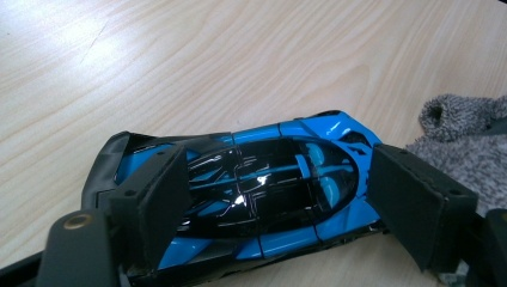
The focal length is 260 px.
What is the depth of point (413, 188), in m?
0.07
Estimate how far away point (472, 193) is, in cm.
6.5
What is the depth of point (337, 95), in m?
0.18
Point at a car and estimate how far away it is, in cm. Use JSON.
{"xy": [280, 207], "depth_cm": 10.8}
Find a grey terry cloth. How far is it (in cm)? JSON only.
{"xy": [462, 145], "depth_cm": 13.7}
